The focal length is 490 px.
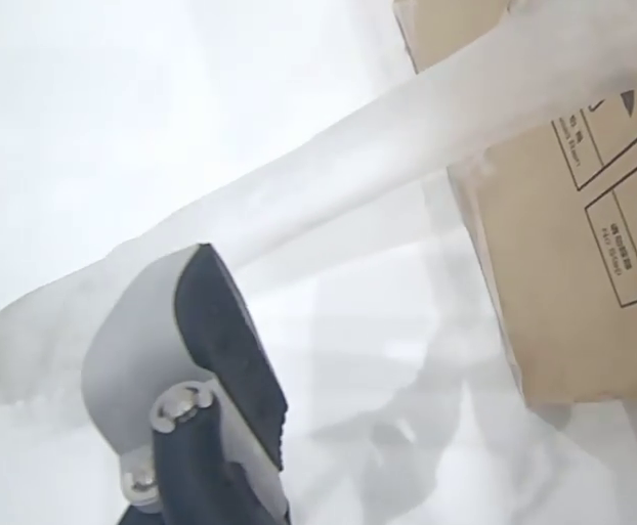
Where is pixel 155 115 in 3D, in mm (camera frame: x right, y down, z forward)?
(-77, -71, 262)

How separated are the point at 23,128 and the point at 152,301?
7.78 inches

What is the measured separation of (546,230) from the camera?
161 mm

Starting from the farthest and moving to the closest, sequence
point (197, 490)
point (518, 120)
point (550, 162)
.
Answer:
point (550, 162) > point (518, 120) > point (197, 490)

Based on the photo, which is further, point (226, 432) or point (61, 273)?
point (61, 273)

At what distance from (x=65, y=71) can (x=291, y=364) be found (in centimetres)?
17.9

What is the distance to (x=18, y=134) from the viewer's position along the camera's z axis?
10.21 inches

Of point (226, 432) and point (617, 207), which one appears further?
point (617, 207)

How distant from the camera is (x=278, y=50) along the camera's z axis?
0.274m

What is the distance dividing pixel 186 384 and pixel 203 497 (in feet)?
0.075

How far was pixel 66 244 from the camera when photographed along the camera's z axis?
0.244 metres

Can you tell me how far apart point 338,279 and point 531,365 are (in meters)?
0.097

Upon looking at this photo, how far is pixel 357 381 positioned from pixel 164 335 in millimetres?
140

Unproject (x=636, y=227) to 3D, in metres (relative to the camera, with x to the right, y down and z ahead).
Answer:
(0.082, -0.009, 0.113)

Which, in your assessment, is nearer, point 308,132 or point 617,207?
point 617,207

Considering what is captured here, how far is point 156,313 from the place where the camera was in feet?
0.335

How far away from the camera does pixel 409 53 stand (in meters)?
0.269

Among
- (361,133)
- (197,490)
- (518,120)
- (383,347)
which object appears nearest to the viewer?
(197,490)

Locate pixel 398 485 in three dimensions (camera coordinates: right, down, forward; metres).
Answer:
(0.034, 0.098, 0.212)

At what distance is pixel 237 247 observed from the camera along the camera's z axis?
0.151m

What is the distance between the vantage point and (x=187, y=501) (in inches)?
3.12

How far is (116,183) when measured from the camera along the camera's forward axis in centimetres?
25.2

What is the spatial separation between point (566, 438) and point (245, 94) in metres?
0.235
